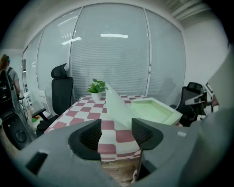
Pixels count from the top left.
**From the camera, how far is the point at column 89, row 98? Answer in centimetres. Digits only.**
58.8

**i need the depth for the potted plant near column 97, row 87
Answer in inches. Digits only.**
18.6

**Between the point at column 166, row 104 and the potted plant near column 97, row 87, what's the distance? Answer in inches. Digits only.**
50.4

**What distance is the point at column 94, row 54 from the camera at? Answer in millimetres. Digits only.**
561

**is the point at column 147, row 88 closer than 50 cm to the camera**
no

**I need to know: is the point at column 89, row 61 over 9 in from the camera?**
yes

